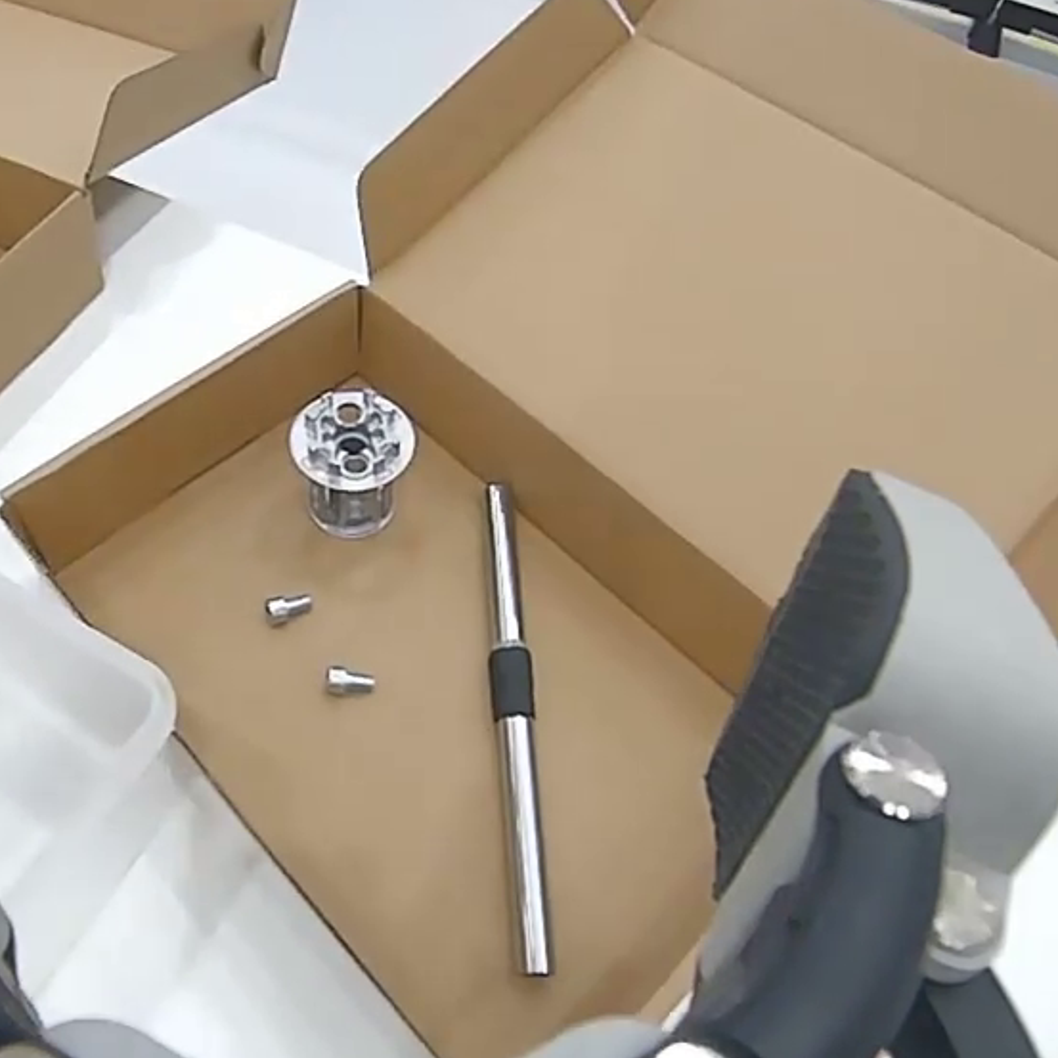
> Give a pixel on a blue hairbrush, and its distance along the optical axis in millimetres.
I can't tell, because I don't see any blue hairbrush.
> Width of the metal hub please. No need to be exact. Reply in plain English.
Maybe 53mm.
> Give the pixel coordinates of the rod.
(513, 727)
